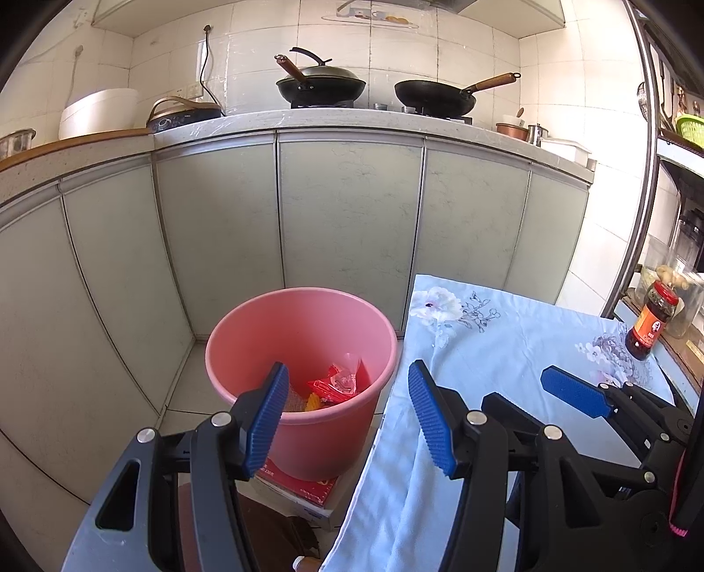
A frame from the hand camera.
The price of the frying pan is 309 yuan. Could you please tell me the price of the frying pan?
The frying pan costs 309 yuan.

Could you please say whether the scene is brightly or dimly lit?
Brightly lit.

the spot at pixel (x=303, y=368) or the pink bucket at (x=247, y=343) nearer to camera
the pink bucket at (x=247, y=343)

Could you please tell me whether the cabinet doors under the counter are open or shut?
They are shut.

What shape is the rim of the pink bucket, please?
Round.

